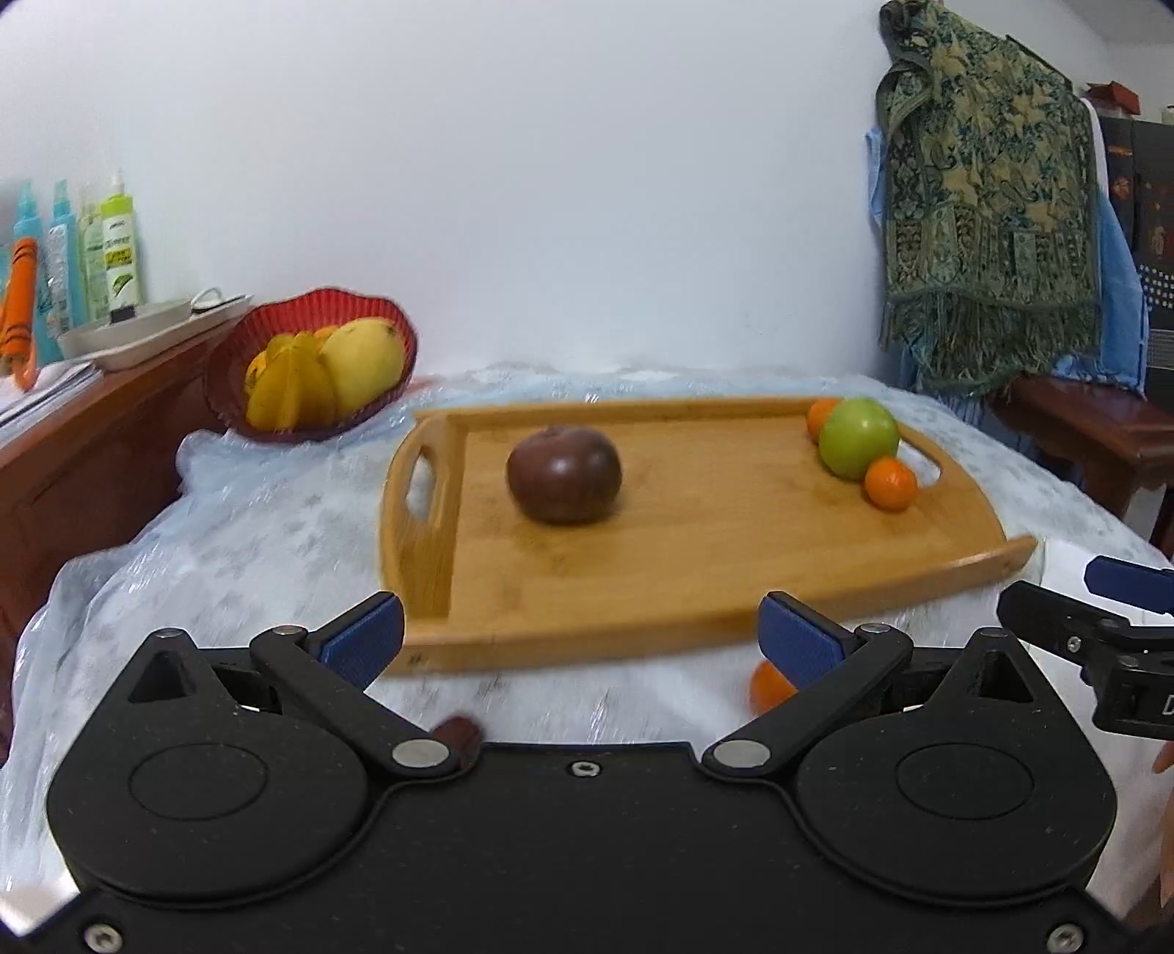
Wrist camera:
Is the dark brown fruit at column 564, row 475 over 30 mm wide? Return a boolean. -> true
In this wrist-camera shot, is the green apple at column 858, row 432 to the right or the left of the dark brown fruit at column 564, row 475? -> right
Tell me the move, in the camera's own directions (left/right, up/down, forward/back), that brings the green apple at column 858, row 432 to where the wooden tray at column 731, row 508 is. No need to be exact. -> left 94 mm, then down 48 mm, then back 9 mm
